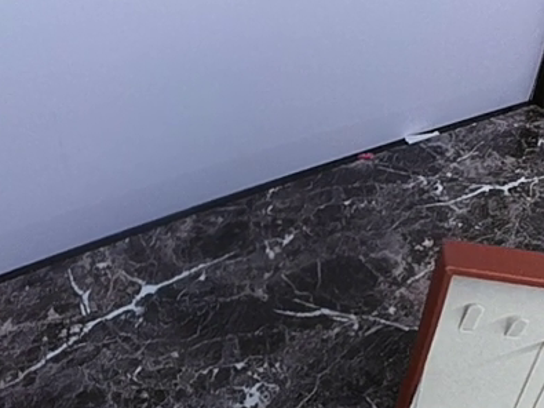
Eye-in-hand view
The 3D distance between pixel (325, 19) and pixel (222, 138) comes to 7.3 inches.
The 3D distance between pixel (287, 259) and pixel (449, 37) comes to 16.3 inches.
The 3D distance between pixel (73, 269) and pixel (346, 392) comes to 12.5 inches.
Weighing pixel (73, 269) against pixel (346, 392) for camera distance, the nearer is pixel (346, 392).
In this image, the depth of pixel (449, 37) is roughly 25.0 inches.
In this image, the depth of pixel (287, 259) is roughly 19.6 inches.
